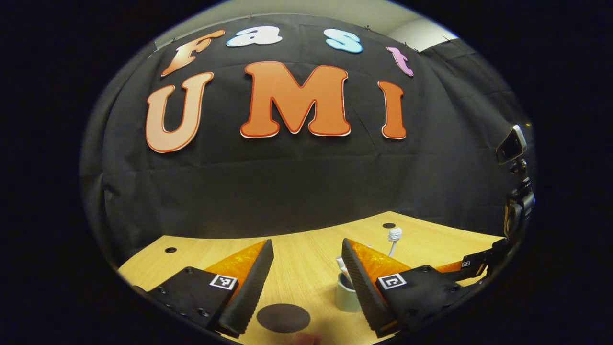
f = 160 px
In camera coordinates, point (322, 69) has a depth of 0.435 m.
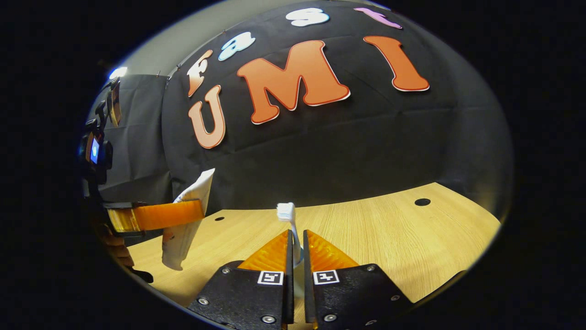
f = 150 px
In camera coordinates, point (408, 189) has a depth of 0.408 m.
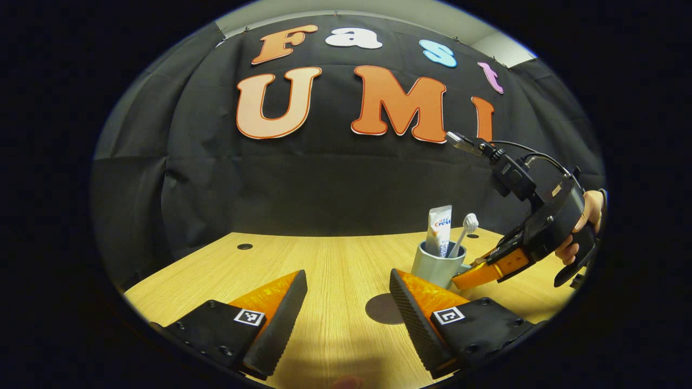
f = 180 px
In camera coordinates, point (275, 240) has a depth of 0.572 m.
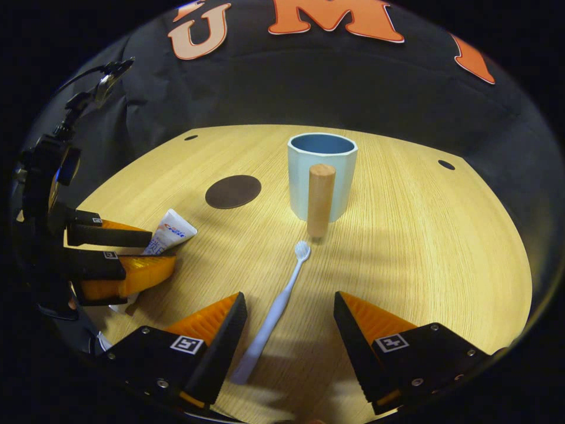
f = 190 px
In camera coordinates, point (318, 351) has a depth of 0.113 m.
